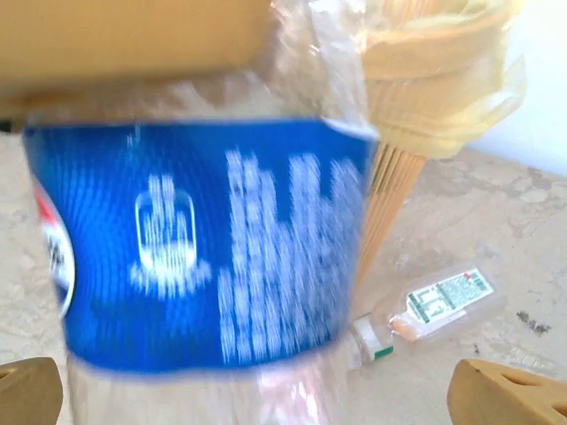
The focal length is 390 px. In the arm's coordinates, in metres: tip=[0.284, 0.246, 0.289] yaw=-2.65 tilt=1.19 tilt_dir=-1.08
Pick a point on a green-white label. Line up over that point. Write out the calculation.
Green-white label: at (433, 304)
Where the gripper would land: below the picture
Offset right in the picture ≈ 0.158 m
Offset up in the picture ≈ 0.151 m
Picture right, in the arm's axes = (cos(yaw), sin(yaw)) = (cos(-2.65), sin(-2.65)) = (-0.882, -0.472)
Picture up, in the arm's axes = (-sin(yaw), cos(yaw)) = (0.472, -0.882)
Move = offset right × picture right + offset up × picture up = 0.158 × (-0.882, -0.472) + 0.151 × (0.472, -0.882) = (-0.068, -0.208) m
Target = tip + move = (0.284, 0.246) + (-0.068, -0.208) = (0.216, 0.038) m
Distance to move = √((-0.068)² + (-0.208)²) = 0.219 m
Lined up before the move (within 0.02 m)? 0.219 ≥ 0.02, so no
